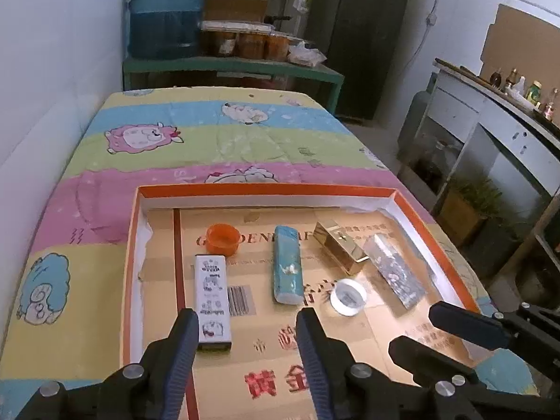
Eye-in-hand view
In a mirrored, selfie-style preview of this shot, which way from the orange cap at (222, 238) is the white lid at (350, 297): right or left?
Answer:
left
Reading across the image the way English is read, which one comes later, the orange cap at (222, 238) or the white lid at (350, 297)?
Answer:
the white lid
